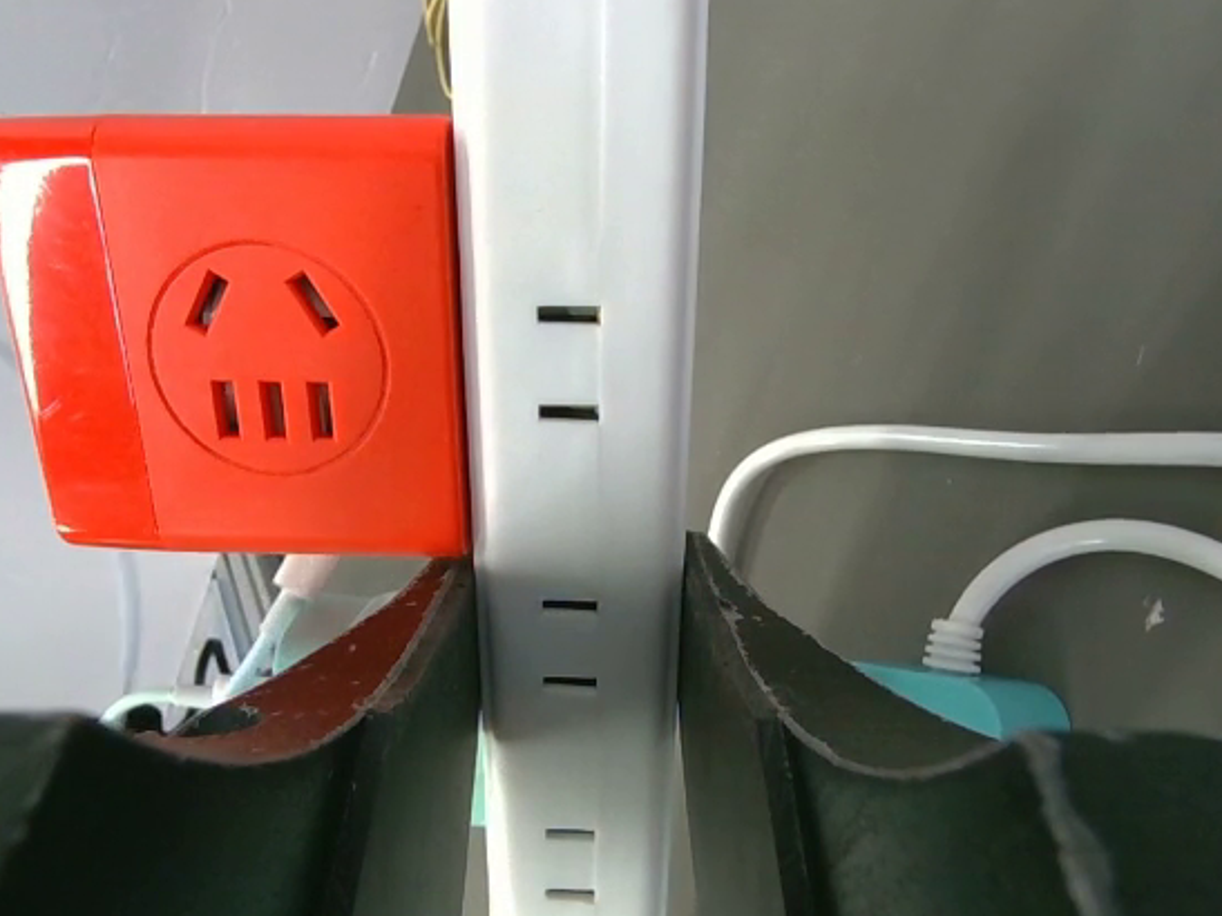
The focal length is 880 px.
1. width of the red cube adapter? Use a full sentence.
The estimated width of the red cube adapter is 6.0 cm.
